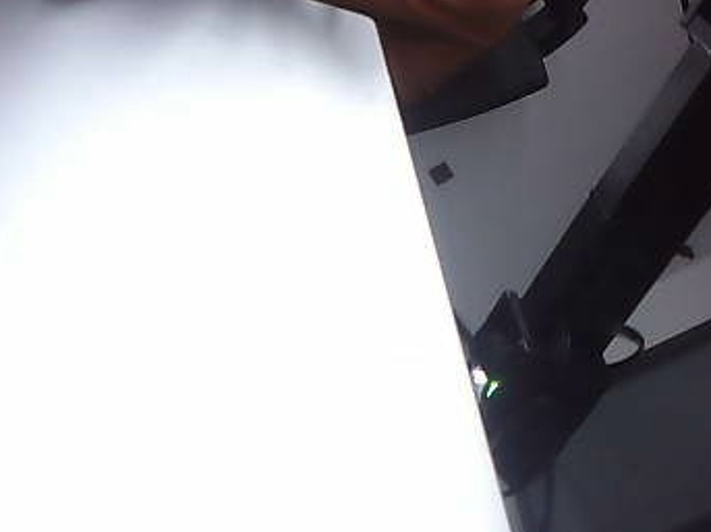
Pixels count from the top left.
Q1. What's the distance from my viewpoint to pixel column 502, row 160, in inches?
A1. About 135.9 inches.

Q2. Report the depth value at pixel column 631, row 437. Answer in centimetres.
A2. About 324.8 centimetres.

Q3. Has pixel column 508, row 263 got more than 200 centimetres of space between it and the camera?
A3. Yes.

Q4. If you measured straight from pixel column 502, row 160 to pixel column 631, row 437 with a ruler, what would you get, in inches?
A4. About 43.0 inches.

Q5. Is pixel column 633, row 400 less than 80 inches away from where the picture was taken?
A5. No.

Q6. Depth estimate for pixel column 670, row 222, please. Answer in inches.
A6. About 19.0 inches.

